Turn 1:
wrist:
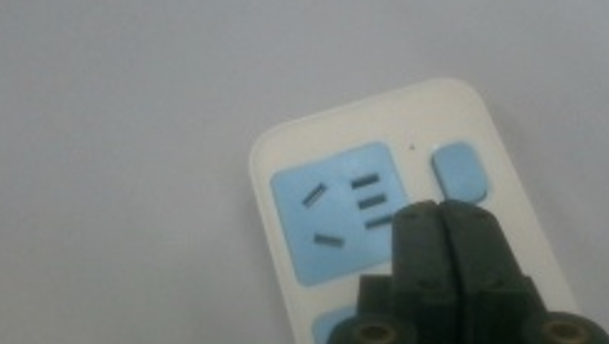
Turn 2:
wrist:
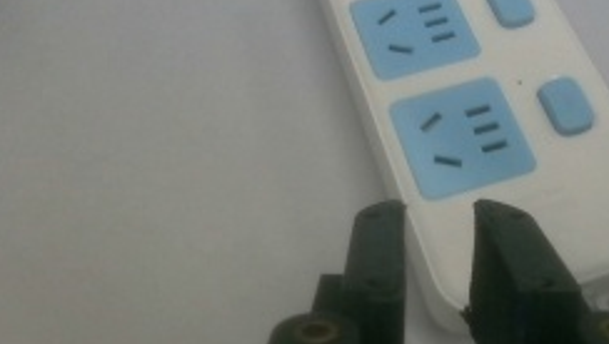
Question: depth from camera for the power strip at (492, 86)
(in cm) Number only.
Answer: 15.8

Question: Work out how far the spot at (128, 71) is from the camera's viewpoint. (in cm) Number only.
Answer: 22.1

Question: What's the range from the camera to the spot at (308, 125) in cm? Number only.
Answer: 19.7

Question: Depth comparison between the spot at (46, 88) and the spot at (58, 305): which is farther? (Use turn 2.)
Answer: spot at (46, 88)

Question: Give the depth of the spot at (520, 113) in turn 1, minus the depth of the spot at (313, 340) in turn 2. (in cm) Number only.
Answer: 11.7

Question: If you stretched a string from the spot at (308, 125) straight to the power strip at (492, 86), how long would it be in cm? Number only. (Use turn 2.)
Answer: 6.8

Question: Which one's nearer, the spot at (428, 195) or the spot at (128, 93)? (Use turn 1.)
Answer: spot at (428, 195)

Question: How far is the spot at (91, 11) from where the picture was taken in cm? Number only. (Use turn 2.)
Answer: 23.8

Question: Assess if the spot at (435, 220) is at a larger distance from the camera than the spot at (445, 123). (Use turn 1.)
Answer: no

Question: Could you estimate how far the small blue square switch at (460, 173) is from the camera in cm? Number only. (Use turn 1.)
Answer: 14.8

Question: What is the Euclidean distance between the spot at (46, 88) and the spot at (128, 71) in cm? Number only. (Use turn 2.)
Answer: 3.0

